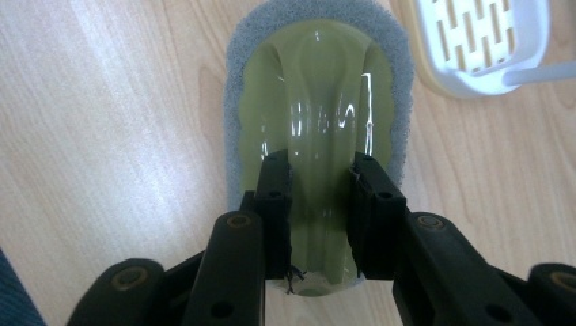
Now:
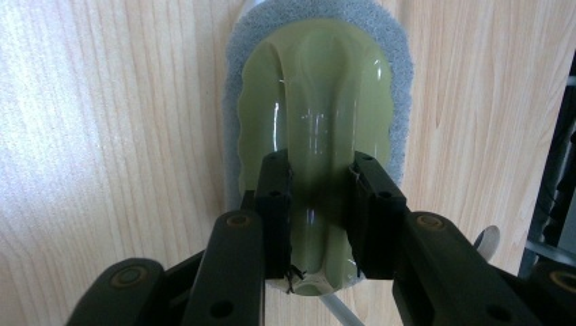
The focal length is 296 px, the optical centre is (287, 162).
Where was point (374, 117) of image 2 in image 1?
moved
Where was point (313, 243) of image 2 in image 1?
moved
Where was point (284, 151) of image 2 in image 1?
moved
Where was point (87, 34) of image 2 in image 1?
out of view
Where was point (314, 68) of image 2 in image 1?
moved
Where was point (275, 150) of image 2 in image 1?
moved
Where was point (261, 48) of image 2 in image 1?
moved
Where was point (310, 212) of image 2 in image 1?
moved
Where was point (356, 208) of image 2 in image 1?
on the gripper
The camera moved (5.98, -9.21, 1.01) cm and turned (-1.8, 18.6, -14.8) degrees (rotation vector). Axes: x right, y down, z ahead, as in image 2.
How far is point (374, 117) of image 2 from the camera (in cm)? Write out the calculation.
Match in image 1: it moved, so can't triangulate
Estimated depth ≈ 11.1 cm
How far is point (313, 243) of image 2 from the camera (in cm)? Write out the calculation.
Match in image 1: it moved, so can't triangulate
Estimated depth ≈ 9.9 cm
